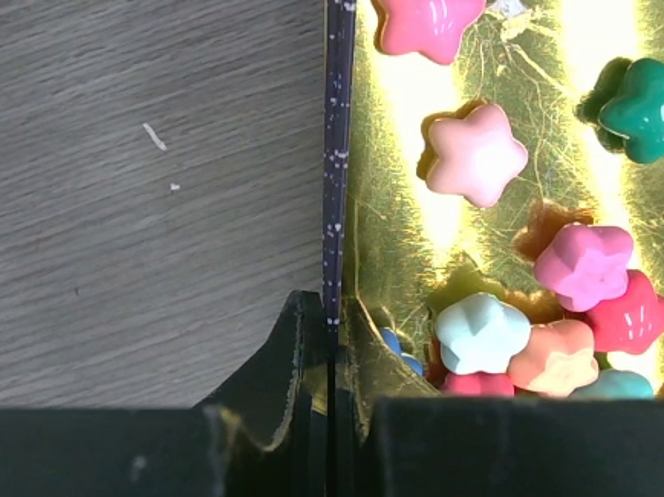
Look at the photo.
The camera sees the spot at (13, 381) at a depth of 21cm.
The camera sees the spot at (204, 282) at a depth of 21cm.
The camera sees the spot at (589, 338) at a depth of 18cm.
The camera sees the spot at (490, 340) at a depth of 18cm.
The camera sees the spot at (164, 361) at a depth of 21cm.
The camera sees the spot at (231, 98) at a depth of 20cm.
